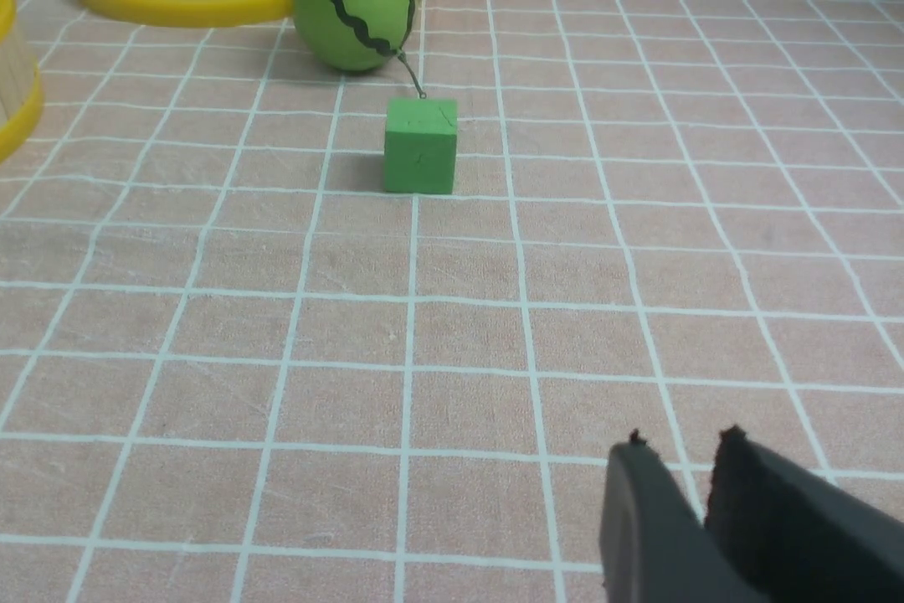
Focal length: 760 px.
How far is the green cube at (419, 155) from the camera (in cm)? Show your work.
Physical size ≈ 4.8 cm
Edges: (418, 194), (422, 100)
Apparent size = sqrt((422 - 418)^2 + (194 - 100)^2) = 94 px
Depth = focal length * physical size / apparent size = 760 * 4.8 / 94 = 38.8 cm
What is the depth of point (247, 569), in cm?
23.5
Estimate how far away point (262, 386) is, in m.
0.290
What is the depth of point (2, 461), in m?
0.266
